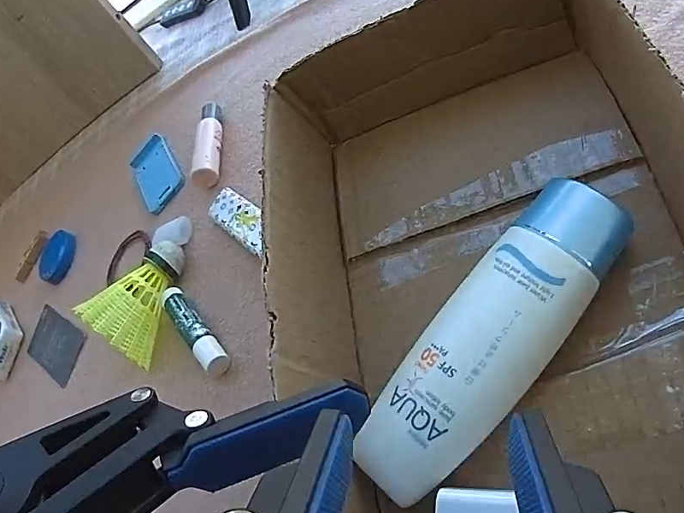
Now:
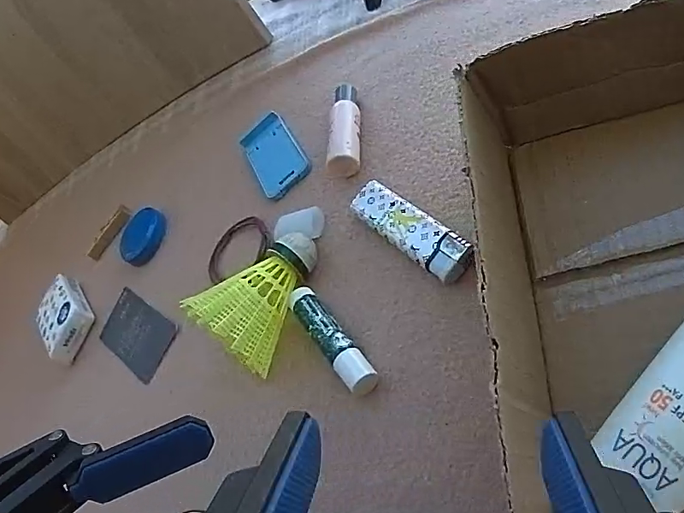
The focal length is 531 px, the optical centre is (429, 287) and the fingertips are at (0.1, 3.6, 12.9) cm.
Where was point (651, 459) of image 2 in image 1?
[421, 412]
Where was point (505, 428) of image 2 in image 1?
[275, 386]
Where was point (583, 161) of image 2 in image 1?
[394, 149]
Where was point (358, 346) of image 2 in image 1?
[213, 333]
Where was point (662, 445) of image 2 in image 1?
[430, 399]
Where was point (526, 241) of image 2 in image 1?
[340, 228]
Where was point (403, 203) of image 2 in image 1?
[248, 205]
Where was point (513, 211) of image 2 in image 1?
[329, 202]
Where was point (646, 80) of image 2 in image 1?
[448, 67]
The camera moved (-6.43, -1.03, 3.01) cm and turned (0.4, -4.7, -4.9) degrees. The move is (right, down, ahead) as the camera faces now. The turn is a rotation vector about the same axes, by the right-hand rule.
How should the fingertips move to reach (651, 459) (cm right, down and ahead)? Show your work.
Same point in image 1: (421, 412)
Lens distortion: too large to triangulate
Estimated depth ≈ 15.7 cm
Right of the camera ≈ 7.3 cm
Down from the camera ≈ 5.7 cm
Offset = (right, down, depth) - fingertips = (7.3, 5.7, 15.7) - (0.1, 3.6, 12.9) = (7.2, 2.1, 2.8) cm
Between the fingers? no
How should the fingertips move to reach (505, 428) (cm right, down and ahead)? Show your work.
Same point in image 1: (275, 386)
Lens distortion: small
Without the rotation = (275, 386) rotated by (-0.4, 4.7, 4.9) degrees = (313, 376)
Shift in x = 313 - 505 = -192 px
Pixels from centre = 313 - 429 = -116 px
Depth = (focal length * move right - pixels from centre * move ahead) / shift = (531 * (-6.43) - (-116) * 3.01) / (-192) = (-3414.33 - (-349.16)) / (-192) = -3065.17 / (-192) = 16.0 cm
Right of the camera ≈ 2.4 cm
Down from the camera ≈ 4.4 cm
Offset = (right, down, depth) - fingertips = (2.4, 4.4, 16.0) - (0.1, 3.6, 12.9) = (2.3, 0.8, 3.1) cm
Between the fingers? no
